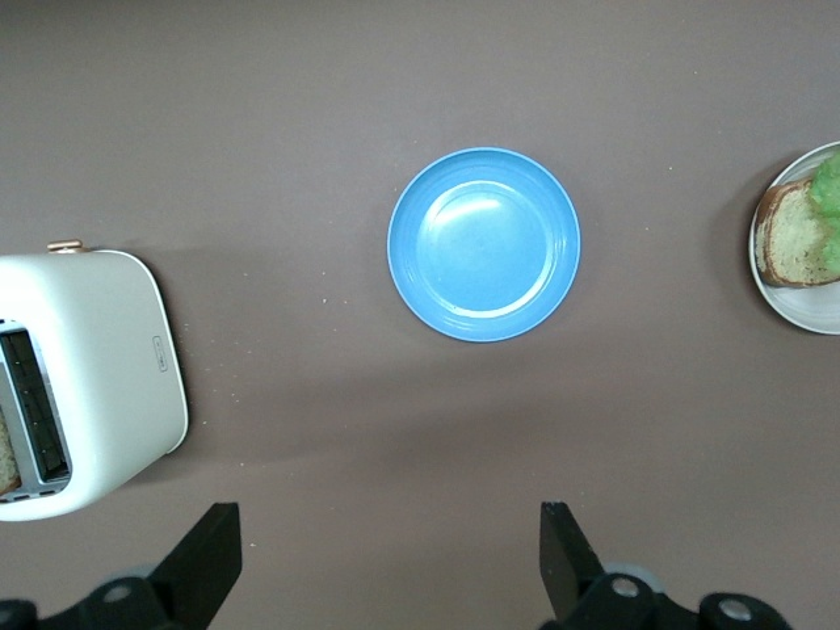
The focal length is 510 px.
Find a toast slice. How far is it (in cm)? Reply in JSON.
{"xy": [792, 235], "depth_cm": 50.5}
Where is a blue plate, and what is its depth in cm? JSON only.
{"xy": [486, 230], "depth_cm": 53.5}
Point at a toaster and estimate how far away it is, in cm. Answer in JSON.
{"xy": [92, 386], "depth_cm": 41.9}
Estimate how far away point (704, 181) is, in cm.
53.4
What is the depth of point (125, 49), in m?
0.525
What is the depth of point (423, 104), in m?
0.527
